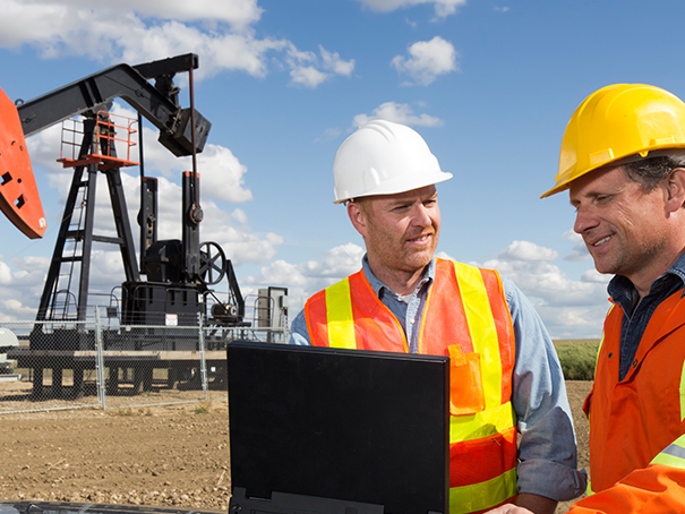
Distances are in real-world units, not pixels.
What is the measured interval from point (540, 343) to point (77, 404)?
14.2 meters

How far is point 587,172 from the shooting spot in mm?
2360

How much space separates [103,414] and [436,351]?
12.7 m

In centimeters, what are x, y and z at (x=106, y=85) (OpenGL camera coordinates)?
(-557, 407, -1715)

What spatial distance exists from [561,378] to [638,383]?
2.14 feet

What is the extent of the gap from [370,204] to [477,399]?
2.98 ft

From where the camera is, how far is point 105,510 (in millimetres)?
2072

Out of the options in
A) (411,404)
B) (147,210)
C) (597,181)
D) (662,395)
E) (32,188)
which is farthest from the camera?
(147,210)

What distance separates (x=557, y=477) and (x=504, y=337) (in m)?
0.54

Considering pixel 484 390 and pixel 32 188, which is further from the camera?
pixel 32 188

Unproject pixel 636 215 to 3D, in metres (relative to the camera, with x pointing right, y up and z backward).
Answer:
(0.95, 0.13, -2.26)

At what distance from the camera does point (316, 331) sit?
2.86 metres

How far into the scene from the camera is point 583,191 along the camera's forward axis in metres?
2.39

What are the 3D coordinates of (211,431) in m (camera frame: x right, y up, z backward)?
(-2.15, -2.88, -11.84)

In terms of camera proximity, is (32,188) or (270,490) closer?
(270,490)

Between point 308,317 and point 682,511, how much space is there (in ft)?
5.54

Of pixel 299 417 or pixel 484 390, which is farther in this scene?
pixel 484 390

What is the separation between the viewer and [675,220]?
2.24 m

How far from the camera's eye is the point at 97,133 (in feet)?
59.3

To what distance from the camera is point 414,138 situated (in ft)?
9.87

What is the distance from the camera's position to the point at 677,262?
2131 millimetres

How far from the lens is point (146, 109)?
18228mm

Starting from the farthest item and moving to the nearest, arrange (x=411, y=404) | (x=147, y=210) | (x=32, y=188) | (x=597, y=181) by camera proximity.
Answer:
(x=147, y=210), (x=32, y=188), (x=597, y=181), (x=411, y=404)
